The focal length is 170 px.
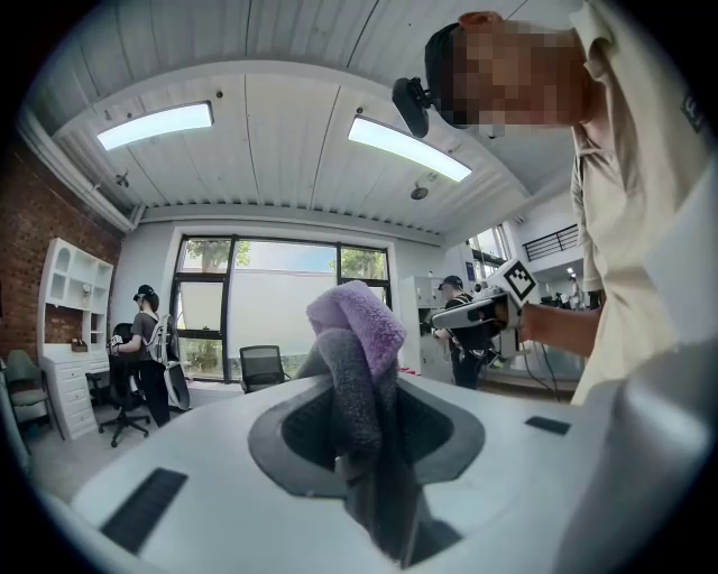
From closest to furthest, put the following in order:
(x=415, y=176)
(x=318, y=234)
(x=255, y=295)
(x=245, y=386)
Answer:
(x=245, y=386)
(x=415, y=176)
(x=255, y=295)
(x=318, y=234)

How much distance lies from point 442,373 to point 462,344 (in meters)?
2.617

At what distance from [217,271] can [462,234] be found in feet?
14.260

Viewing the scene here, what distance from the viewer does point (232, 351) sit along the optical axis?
2030 millimetres

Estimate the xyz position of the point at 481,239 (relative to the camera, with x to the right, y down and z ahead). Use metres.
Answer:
(3.891, -1.560, 4.642)

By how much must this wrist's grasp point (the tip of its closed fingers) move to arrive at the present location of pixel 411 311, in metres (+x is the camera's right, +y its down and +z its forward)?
(0.751, 0.300, 2.358)

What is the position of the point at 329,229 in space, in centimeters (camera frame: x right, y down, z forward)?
(-51.6, -96.4, 266.5)

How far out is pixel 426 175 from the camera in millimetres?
1844

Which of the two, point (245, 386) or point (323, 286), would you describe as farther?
point (323, 286)

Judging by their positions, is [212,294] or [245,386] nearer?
[245,386]

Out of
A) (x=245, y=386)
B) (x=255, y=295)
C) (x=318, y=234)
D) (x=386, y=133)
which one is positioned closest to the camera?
(x=386, y=133)

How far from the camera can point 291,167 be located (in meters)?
1.666

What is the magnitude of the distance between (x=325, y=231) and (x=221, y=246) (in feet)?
5.636

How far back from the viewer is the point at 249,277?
2.306 metres

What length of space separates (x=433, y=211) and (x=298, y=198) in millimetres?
2204

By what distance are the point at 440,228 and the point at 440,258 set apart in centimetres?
64.0

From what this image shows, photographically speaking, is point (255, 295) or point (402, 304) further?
point (402, 304)

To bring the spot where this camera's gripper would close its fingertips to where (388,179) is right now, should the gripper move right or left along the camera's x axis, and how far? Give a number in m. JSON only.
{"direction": "right", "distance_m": 0.357}

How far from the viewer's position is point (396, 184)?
204.5 centimetres

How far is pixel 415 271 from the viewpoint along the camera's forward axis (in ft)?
10.067

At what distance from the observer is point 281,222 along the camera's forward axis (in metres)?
2.405

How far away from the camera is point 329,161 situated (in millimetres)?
1655

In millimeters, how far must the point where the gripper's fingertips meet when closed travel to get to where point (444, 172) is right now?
1951

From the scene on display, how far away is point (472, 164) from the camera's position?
5.080 ft

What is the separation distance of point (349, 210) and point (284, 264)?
1.372m

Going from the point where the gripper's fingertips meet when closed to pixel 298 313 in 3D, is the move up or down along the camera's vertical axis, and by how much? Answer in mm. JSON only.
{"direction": "down", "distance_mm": 343}

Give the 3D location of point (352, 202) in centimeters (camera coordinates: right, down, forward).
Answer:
(-12.0, -131.6, 243.0)
